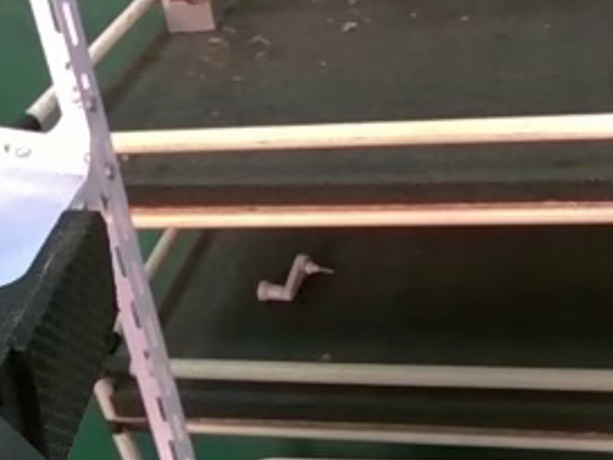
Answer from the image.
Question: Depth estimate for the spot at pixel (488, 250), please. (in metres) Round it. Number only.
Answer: 1.6

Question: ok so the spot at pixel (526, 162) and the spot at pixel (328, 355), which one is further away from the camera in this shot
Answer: spot at pixel (328, 355)

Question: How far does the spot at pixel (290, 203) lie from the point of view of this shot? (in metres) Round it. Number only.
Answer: 1.2

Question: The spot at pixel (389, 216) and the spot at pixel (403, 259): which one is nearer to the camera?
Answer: spot at pixel (389, 216)

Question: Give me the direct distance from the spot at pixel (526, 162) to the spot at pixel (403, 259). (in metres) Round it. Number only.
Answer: 0.5

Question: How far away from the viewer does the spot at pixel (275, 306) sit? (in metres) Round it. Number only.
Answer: 1.5

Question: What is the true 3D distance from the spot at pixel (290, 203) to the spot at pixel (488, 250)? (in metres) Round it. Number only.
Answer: 0.5

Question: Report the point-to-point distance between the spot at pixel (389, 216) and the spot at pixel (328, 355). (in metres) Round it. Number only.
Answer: 0.3

